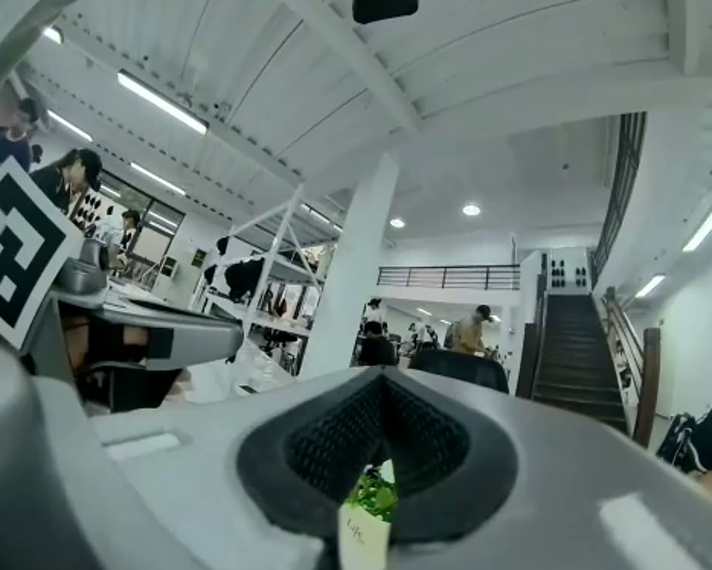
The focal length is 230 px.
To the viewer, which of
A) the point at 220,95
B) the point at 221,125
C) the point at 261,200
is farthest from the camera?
the point at 261,200

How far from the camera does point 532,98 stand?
2.971ft

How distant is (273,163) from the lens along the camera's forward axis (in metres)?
2.430

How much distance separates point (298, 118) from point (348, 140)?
526 millimetres

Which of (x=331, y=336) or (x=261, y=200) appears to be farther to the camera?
(x=261, y=200)

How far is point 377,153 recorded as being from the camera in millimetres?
1775

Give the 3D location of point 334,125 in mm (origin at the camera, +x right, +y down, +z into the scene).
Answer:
(-227, -1448, 1830)

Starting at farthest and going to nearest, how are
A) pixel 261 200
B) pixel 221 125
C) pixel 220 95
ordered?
pixel 261 200, pixel 221 125, pixel 220 95

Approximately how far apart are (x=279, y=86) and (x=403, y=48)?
3.427 ft

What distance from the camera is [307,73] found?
134.0cm

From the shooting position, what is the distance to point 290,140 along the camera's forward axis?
2106 millimetres

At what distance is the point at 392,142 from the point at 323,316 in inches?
58.57

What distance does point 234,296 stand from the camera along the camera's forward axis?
1.507 meters

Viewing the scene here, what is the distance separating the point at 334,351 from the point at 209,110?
100.58 inches

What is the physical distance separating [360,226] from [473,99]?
125.8 cm

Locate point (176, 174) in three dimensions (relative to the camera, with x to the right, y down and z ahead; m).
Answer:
(-2.939, -1.661, 3.007)

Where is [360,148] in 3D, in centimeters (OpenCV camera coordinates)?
(2.2, -128.7, 196.1)

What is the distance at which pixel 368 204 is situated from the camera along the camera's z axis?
1.714 meters

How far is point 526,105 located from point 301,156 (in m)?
2.198

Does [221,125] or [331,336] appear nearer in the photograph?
[331,336]

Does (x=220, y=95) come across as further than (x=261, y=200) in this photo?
No

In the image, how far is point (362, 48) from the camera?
1073 millimetres

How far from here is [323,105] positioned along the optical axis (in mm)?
1626
